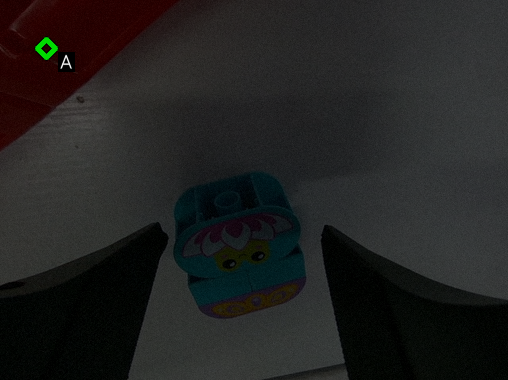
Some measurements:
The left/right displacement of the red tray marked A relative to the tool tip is 48 millimetres to the left.
